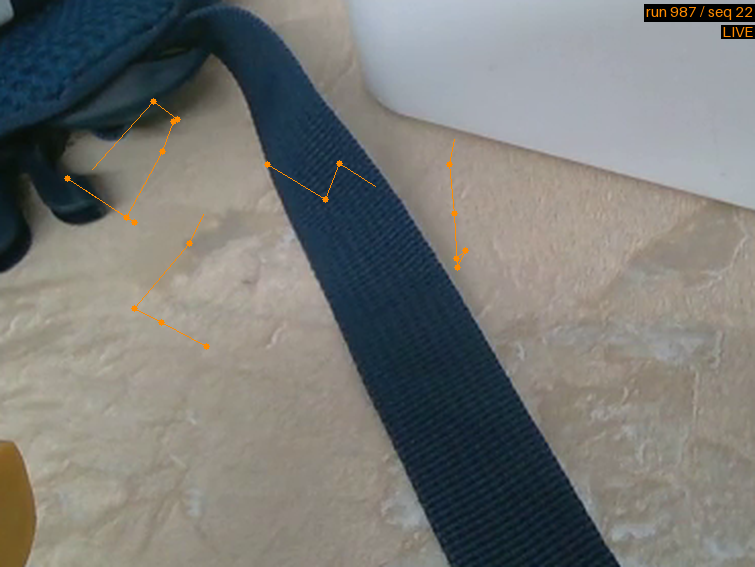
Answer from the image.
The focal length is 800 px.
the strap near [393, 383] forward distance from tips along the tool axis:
5 cm.
